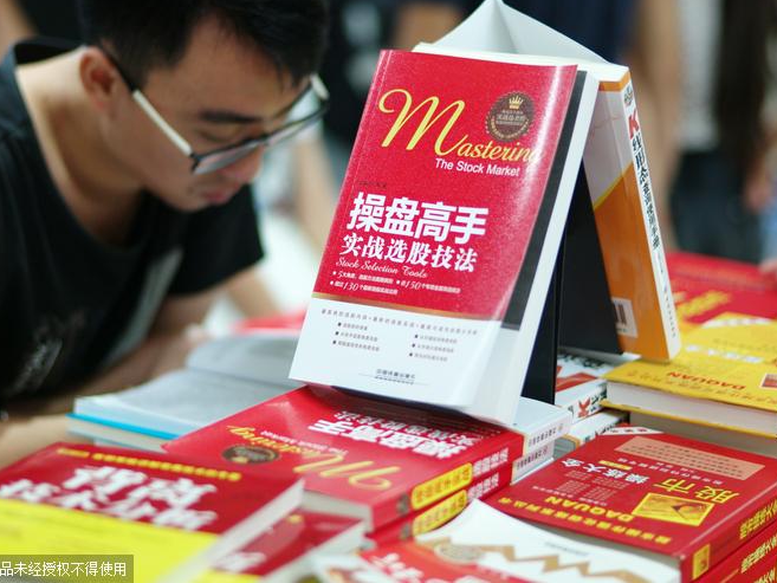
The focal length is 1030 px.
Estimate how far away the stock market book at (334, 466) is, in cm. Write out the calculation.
Opposite edges: (165, 447), (530, 451)
True span ≈ 25.3 cm
Span in pixels = sqrt((530 - 165)^2 + (451 - 447)^2) = 365 px
Distance from the camera = focal length * true span / span in pixels = 1030 * 25.3 / 365 = 71.4 cm
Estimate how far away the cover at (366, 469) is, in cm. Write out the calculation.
Opposite edges: (165, 449), (523, 441)
True span ≈ 24.8 cm
Span in pixels = sqrt((523 - 165)^2 + (449 - 441)^2) = 358 px
Distance from the camera = focal length * true span / span in pixels = 1030 * 24.8 / 358 = 71.4 cm
